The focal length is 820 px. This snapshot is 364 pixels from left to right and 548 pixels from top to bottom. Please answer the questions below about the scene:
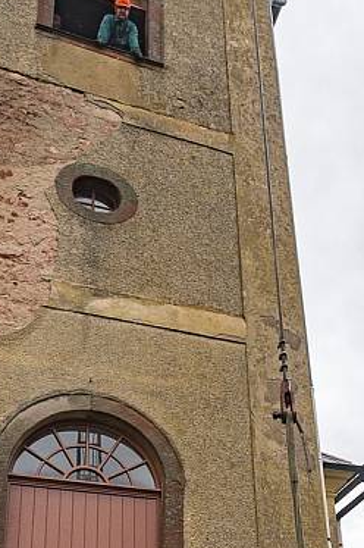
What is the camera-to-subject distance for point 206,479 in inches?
315

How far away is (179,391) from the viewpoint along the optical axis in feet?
27.7

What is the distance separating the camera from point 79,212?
9137 millimetres

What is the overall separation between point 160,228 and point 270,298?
152 cm

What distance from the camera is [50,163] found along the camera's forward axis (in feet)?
30.7

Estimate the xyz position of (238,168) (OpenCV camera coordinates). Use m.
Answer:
(0.70, -1.32, 10.64)

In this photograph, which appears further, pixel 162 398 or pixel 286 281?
pixel 286 281

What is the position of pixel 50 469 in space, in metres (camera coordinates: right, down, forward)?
(-1.24, 1.85, 7.60)

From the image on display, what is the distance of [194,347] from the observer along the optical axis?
28.9 ft

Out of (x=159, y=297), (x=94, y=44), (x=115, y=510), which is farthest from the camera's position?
(x=94, y=44)

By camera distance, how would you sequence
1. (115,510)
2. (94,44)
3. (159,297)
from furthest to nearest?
(94,44) → (159,297) → (115,510)

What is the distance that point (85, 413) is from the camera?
7901 millimetres

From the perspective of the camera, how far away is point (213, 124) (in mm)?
10918

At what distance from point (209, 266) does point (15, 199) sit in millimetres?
2335

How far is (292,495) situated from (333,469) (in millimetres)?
3365

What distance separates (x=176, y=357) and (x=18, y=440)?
2.02m

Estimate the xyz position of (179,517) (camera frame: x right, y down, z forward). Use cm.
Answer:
(-1, 231, 764)

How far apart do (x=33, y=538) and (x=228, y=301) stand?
3.58 m

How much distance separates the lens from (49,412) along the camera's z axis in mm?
7665

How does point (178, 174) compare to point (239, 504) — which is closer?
point (239, 504)

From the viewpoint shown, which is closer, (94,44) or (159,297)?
(159,297)

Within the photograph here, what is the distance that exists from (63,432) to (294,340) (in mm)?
3039

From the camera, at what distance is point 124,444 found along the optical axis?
8.06 meters
